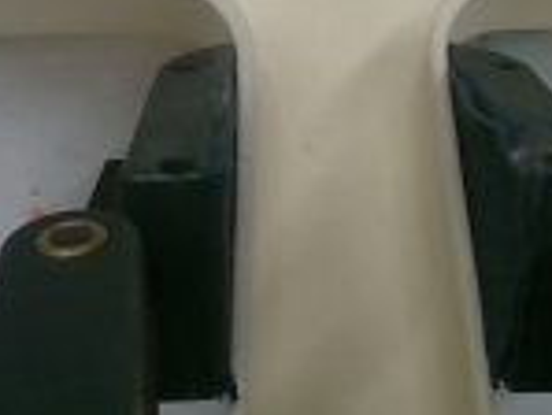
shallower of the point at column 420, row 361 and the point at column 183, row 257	the point at column 183, row 257
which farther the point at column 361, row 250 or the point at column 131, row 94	the point at column 131, row 94
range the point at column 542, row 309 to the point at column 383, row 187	4 cm
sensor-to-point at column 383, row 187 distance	10 cm
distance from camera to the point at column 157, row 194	7 cm
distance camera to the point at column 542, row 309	7 cm
